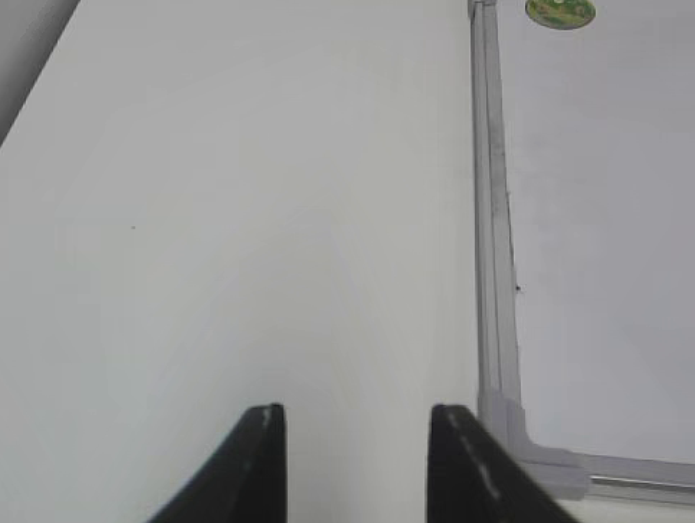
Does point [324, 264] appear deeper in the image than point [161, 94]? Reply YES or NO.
NO
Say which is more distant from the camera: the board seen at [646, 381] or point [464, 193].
Point [464, 193] is more distant.
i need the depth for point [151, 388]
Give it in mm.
348 mm from the camera.
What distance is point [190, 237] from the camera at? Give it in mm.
Its depth is about 414 mm.
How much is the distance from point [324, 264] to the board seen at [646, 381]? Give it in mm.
Roughly 182 mm.
